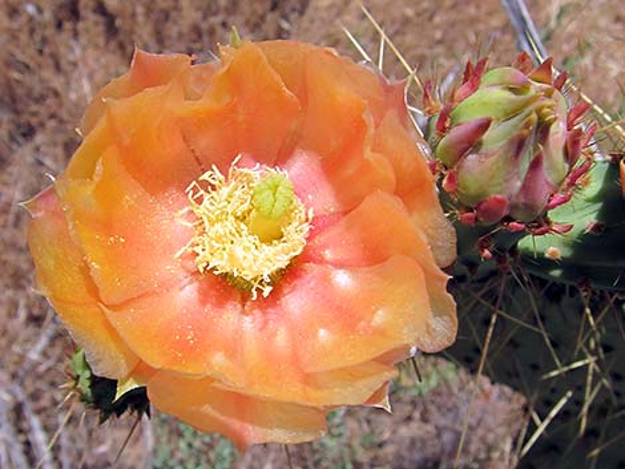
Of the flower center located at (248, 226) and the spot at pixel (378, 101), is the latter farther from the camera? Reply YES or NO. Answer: NO.
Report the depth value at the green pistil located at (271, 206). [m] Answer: About 0.236 m.
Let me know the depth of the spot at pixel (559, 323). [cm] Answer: About 30.4 cm.
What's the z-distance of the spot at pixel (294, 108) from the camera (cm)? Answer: About 23.1 cm.
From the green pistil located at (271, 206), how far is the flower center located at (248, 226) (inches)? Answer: About 0.5 in.
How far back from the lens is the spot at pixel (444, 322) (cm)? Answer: About 20.5 cm.
